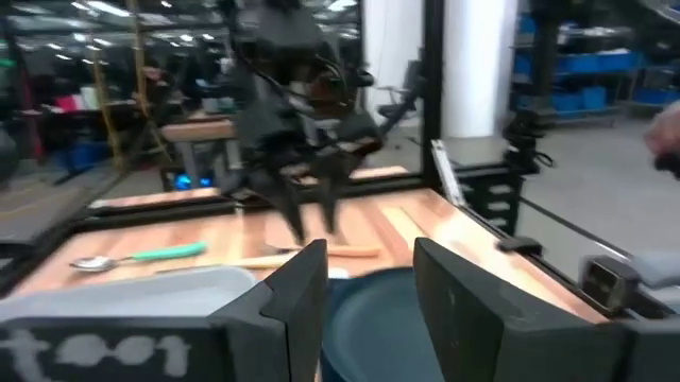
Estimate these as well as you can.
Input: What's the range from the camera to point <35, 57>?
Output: Roughly 341.1 centimeters from the viewpoint.
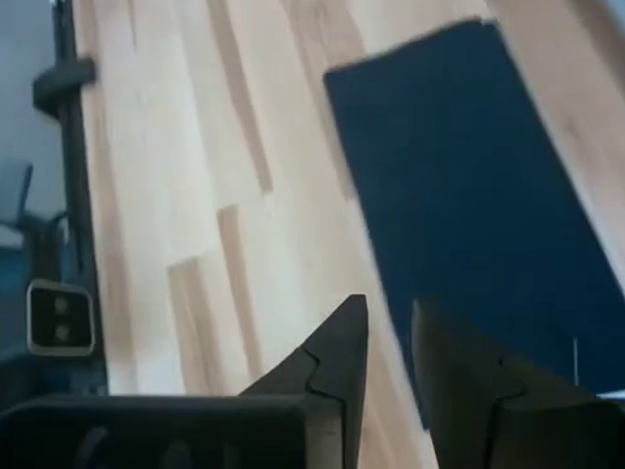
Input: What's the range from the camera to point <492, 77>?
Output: Roughly 25.8 centimeters from the viewpoint.
